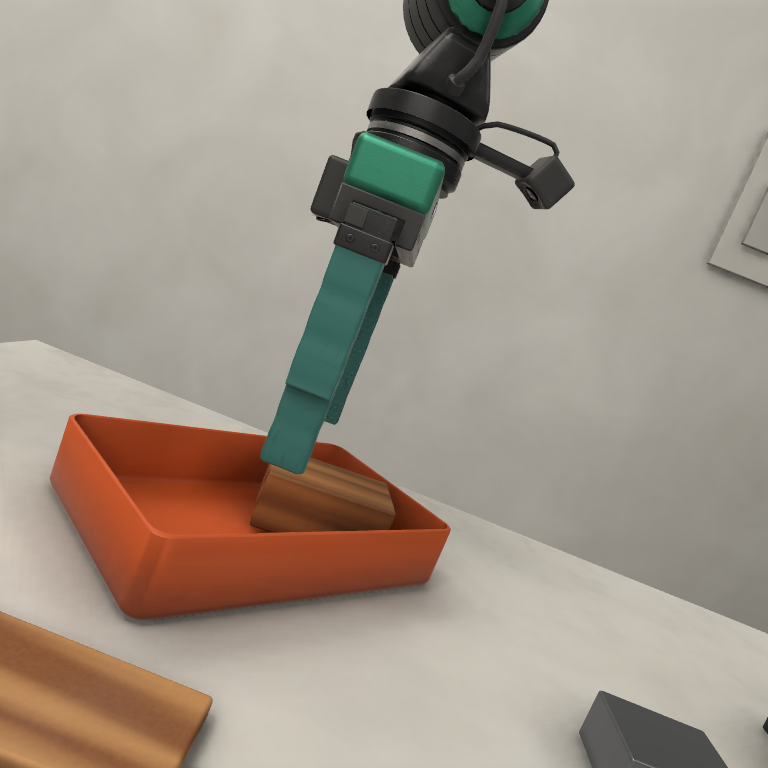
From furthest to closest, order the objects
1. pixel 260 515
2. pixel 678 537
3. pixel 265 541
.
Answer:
1. pixel 678 537
2. pixel 260 515
3. pixel 265 541

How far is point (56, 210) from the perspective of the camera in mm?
1609

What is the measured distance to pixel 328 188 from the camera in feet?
1.159

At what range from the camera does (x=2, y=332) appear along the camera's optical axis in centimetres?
166.0

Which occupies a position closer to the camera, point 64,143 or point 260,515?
point 260,515

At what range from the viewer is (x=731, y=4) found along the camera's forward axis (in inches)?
57.19

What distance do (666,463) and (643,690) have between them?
1345 millimetres

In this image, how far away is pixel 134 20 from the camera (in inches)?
60.42

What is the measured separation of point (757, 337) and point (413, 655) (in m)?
1.569

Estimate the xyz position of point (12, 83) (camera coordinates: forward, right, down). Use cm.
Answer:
(157.2, -97.6, -78.9)

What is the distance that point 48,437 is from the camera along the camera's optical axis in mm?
415

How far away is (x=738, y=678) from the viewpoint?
47.5 centimetres

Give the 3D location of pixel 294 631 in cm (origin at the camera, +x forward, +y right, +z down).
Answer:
(30.9, -4.6, 12.8)

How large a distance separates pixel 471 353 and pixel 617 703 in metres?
1.316

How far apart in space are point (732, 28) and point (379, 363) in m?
1.194

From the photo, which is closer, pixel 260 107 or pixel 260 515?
pixel 260 515

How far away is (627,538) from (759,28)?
52.09 inches

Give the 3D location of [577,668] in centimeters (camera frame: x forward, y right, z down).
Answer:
(38.8, 12.5, 18.4)

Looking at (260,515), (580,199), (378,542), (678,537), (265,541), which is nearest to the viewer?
(265,541)

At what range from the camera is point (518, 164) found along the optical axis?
1.195ft

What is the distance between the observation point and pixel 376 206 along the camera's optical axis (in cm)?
30.6

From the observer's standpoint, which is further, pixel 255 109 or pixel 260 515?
pixel 255 109

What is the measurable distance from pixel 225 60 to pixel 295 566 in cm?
156.9
